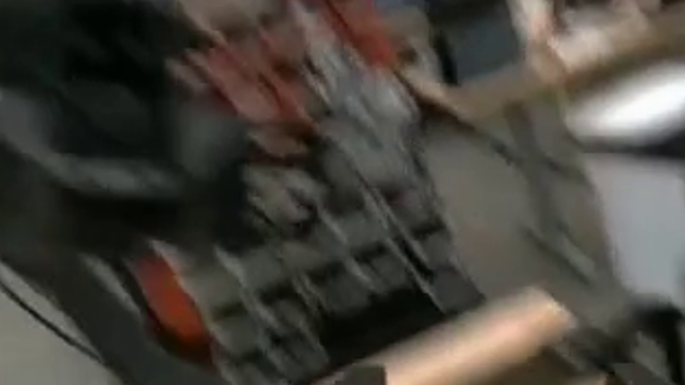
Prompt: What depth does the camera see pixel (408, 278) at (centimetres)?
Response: about 231.7 cm

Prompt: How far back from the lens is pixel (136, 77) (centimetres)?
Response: about 32.5 cm

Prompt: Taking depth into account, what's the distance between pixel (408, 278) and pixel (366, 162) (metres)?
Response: about 0.409 m

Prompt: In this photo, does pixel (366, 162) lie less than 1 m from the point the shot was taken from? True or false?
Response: false

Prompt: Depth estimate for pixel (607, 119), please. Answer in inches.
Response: about 80.9 in

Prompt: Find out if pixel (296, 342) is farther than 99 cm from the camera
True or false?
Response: true

